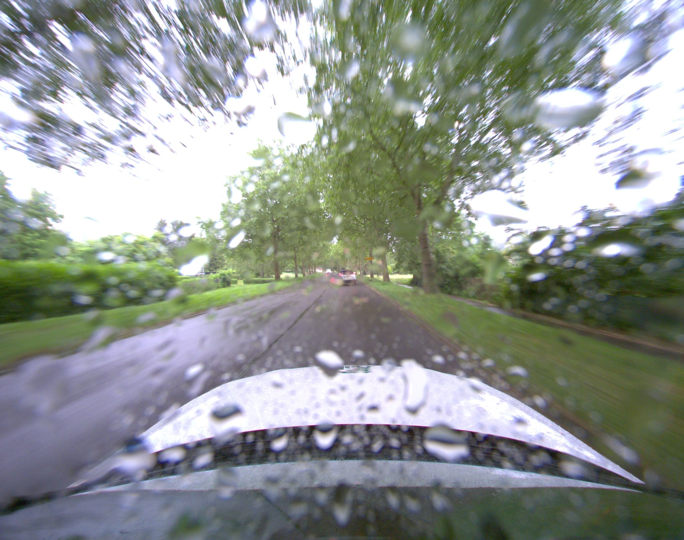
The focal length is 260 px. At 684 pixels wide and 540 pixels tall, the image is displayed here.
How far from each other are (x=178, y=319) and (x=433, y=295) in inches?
421

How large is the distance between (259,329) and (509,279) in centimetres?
1463

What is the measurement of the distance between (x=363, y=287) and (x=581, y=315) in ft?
46.3

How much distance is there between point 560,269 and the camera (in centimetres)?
1220

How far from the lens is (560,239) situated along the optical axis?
40.1ft

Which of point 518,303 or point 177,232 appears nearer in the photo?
point 518,303

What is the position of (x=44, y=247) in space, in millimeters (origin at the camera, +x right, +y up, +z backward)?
(-39852, 2681, -33801)

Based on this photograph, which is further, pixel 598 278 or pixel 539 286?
pixel 539 286

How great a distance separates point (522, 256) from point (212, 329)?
1512cm

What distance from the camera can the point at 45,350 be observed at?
4.84 metres

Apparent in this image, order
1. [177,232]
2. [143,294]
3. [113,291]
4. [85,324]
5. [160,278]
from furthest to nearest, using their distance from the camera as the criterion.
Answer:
1. [177,232]
2. [160,278]
3. [143,294]
4. [113,291]
5. [85,324]

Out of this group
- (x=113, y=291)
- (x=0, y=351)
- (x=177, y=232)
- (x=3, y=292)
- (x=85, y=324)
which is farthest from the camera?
(x=177, y=232)

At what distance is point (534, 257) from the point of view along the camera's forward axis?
13675mm

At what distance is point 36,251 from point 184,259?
43.3m

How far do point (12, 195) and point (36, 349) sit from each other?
4475 cm

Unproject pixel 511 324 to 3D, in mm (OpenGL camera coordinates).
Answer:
(3889, -1309, -6056)

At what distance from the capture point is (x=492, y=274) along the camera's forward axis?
22607mm

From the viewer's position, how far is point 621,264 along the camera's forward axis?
10.3m

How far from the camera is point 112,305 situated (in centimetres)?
1462

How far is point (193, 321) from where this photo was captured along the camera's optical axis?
325 inches

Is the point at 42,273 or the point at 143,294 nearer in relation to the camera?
the point at 42,273

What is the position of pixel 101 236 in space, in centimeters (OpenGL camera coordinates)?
(-2318, 294, -2416)

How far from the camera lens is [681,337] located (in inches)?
325
